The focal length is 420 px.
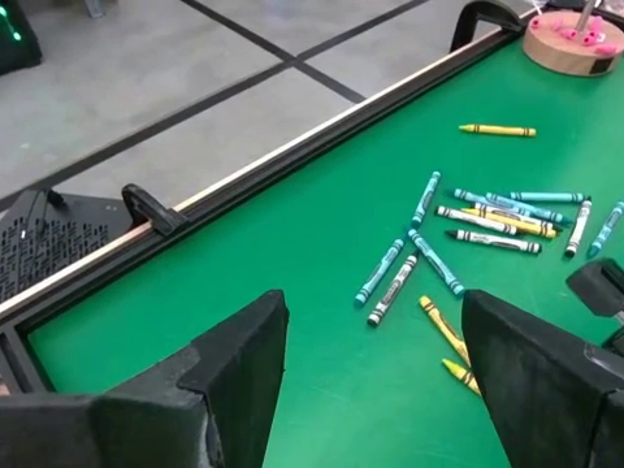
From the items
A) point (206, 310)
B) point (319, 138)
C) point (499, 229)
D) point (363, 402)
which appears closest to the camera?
point (363, 402)

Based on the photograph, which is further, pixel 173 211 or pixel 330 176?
pixel 330 176

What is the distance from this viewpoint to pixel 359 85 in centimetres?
169.1

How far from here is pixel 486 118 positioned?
0.508m

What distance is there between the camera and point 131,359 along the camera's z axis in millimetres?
322

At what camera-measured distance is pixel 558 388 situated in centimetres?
6.5

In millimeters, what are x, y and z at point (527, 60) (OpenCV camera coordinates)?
(310, -250, 587)

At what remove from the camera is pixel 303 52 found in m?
1.846

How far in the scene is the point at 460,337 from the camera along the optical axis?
13.05 inches

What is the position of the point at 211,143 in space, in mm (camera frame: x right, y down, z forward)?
(-348, -314, 1485)

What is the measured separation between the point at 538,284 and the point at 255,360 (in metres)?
0.359

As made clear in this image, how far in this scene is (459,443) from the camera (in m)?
0.284

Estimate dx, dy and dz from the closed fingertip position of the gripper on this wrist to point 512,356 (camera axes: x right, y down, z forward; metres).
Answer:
(0.022, 0.004, -0.030)

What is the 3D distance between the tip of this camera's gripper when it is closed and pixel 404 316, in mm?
249

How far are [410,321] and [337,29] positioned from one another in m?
1.939

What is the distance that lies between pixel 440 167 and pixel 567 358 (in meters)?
0.414

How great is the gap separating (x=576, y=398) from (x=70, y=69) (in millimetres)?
2104

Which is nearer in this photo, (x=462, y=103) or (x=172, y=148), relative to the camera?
(x=462, y=103)

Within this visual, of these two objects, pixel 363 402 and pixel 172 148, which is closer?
pixel 363 402

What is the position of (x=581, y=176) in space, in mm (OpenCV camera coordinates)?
(299, -64, 448)

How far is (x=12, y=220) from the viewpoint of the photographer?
2.282ft

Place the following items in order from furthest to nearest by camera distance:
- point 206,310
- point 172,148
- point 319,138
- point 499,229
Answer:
point 172,148
point 319,138
point 499,229
point 206,310

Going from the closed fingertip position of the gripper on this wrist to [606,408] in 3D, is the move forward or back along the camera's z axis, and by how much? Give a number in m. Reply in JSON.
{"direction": "back", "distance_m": 0.054}

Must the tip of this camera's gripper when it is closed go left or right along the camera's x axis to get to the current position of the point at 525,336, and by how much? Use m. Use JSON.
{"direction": "right", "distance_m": 0.023}

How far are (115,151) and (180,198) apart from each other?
1.092ft

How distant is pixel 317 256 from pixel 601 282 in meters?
0.220

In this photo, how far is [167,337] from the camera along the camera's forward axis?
1.094ft
